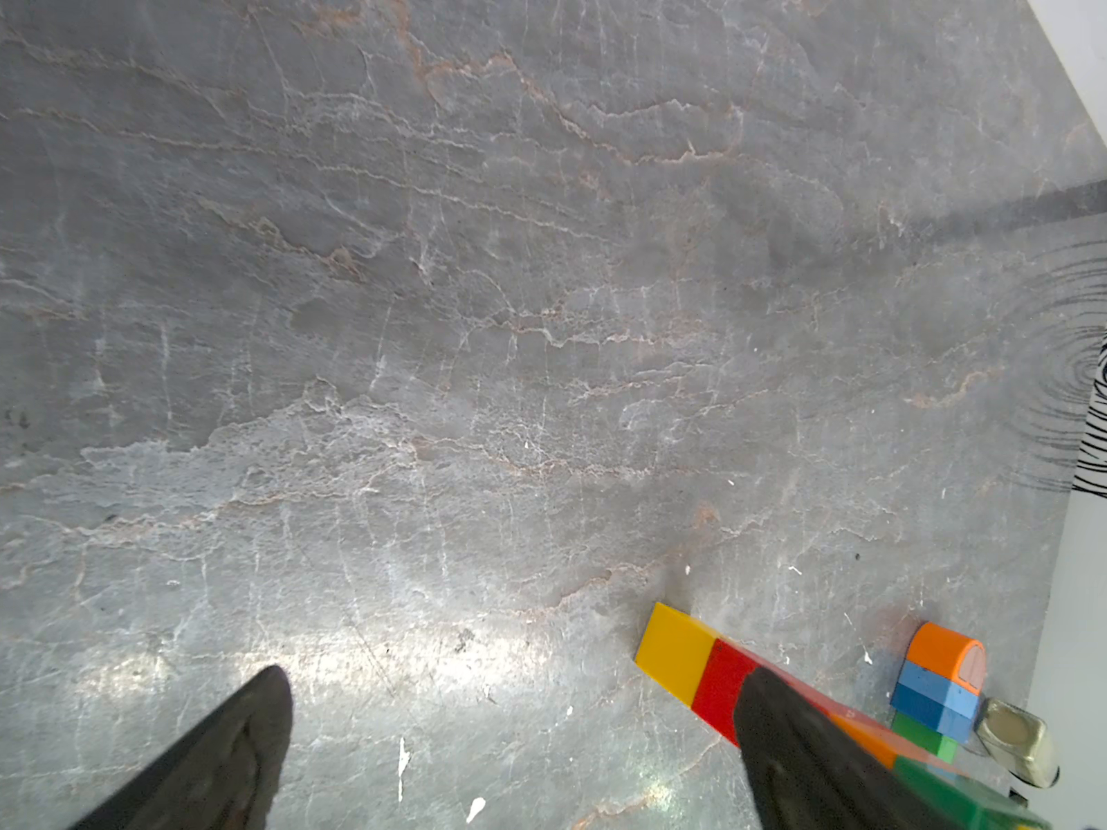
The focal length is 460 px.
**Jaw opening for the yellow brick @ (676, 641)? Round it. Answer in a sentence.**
A grasp on the yellow brick @ (676, 641) requires a jaw opening of about 3 cm.

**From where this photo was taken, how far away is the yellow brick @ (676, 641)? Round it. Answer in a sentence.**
Measured from the camera, the yellow brick @ (676, 641) is 23 cm away.

